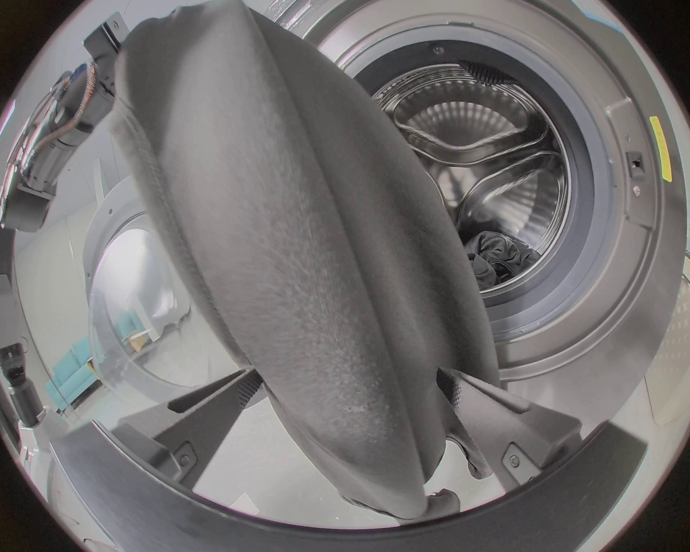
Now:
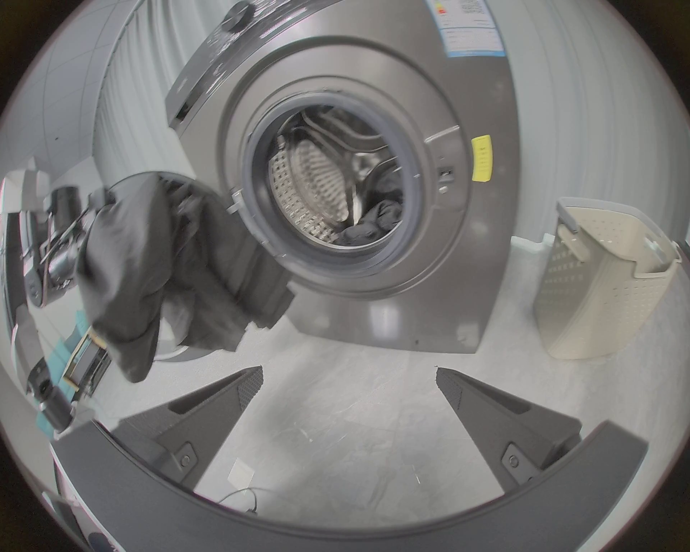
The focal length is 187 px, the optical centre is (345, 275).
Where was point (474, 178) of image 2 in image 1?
moved
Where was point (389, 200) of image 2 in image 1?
[489, 232]
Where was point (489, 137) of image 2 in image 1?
moved
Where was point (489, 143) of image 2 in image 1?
moved
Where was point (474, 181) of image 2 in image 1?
moved
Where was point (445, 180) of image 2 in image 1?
moved
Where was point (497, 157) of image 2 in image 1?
moved
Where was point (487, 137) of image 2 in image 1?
moved
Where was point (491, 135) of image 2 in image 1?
moved
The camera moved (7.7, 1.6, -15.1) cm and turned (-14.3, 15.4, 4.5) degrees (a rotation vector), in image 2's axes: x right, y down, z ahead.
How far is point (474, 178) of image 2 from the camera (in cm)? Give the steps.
Same point in image 1: it moved, so can't triangulate
Depth by eye ≈ 18.5 cm
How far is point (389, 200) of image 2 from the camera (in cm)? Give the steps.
Same point in image 1: (489, 232)
Lens distortion: too large to triangulate
Depth by eye ≈ 51.4 cm
